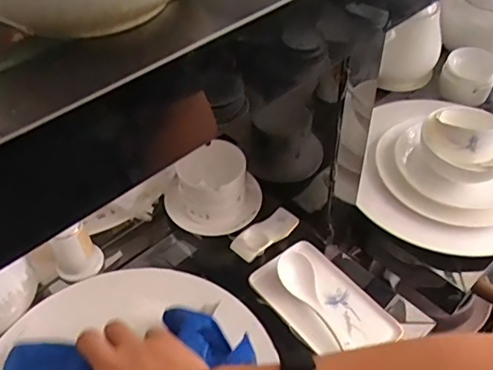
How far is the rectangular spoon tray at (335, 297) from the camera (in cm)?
51.0
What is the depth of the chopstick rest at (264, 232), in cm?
56.3
